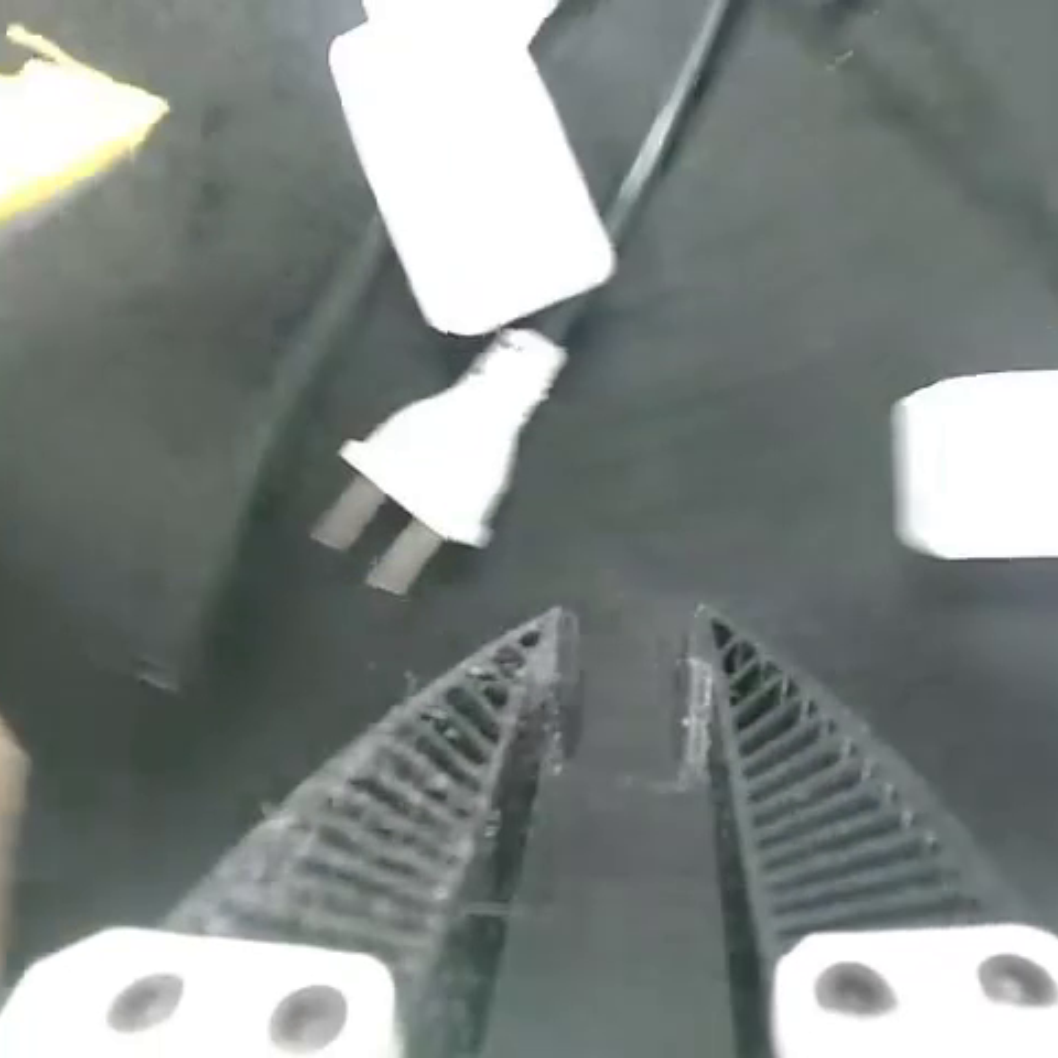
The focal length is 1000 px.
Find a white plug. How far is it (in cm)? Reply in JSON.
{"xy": [441, 457], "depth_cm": 18.3}
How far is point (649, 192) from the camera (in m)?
0.18
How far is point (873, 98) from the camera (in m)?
0.18
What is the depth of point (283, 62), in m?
0.18
